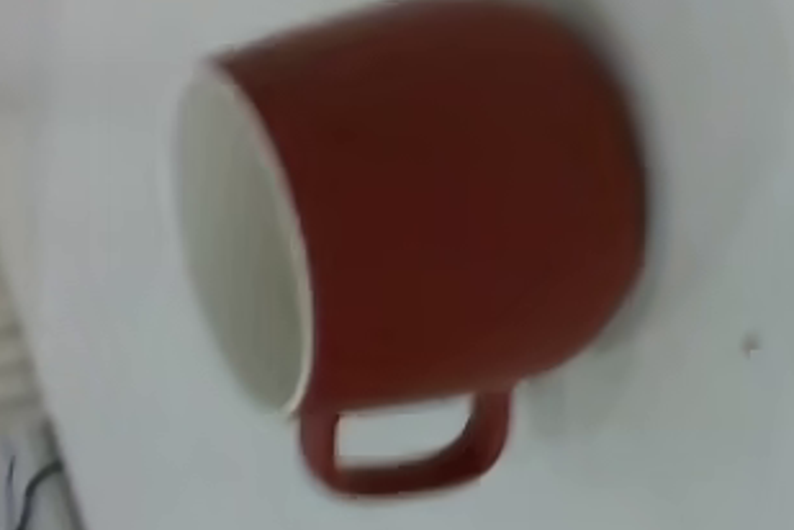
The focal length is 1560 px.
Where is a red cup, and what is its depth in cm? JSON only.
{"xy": [412, 173], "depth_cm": 32.4}
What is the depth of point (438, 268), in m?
0.329
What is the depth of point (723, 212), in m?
0.340
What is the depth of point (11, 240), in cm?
89.9
